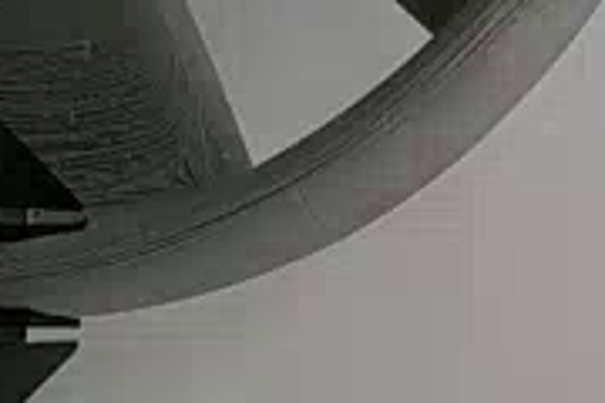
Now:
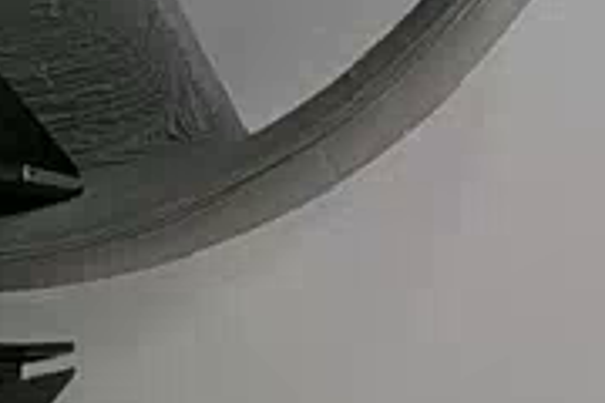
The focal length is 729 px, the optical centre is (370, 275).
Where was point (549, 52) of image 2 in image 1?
[558, 188]
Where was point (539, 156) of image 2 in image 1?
[542, 274]
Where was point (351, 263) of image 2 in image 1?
[375, 349]
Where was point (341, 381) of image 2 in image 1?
out of view
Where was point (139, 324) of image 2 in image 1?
[194, 380]
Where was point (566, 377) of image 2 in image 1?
out of view
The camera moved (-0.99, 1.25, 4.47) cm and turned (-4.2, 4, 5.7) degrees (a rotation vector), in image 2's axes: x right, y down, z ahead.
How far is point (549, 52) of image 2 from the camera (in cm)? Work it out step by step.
In image 1: (558, 188)
Lens distortion: small
With the camera's turn undone = (558, 188) rotated by (4.2, -4, -5.7) degrees = (494, 119)
Shift in y = 119 − 52 = 67 px
Pixels from centre = 119 − 275 = -156 px
Depth = (focal length × move down − pixels from centre × move ahead) / shift = (729 × 1.25 − (-156) × 4.47) / 67 = (911.25 − (-697.32)) / 67 = 1608.57 / 67 = 24.0 cm
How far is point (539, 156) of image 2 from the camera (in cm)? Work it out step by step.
In image 1: (542, 274)
Lens distortion: small
With the camera's turn undone = (542, 274) rotated by (4.2, -4, -5.7) degrees = (486, 206)
Shift in x = 486 − 539 = -53 px
Pixels from centre = 486 − 370 = 116 px
Depth = (focal length × move right − pixels from centre × move ahead) / shift = (729 × (-0.99) − 116 × 4.47) / (-53) = (-721.71 − 518.52) / (-53) = -1240.23 / (-53) = 23.4 cm
